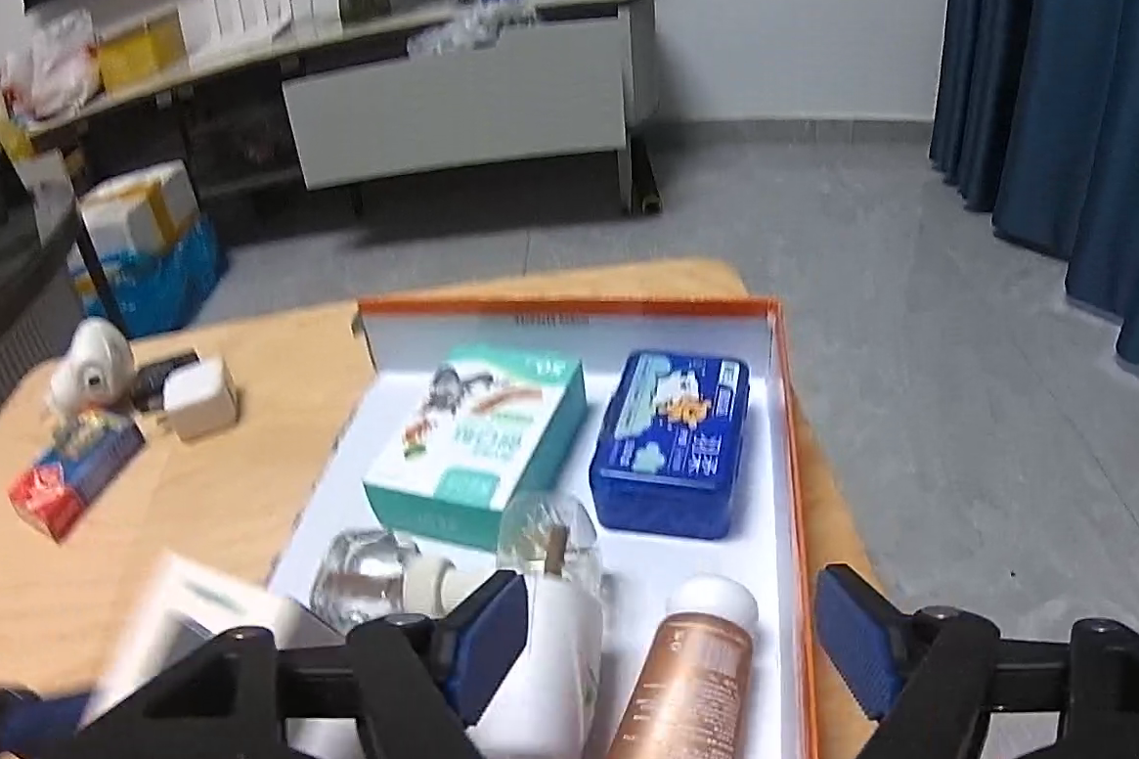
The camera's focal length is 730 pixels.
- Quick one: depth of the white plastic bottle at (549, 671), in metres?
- ~0.213 metres
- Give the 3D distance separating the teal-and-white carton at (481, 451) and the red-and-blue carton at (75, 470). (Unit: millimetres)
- ~272 millimetres
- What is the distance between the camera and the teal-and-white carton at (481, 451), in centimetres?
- ~30.8 centimetres
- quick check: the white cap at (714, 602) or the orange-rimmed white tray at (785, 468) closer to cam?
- the white cap
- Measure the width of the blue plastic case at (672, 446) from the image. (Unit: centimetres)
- ~6.1 centimetres
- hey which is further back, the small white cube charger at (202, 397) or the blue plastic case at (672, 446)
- the small white cube charger
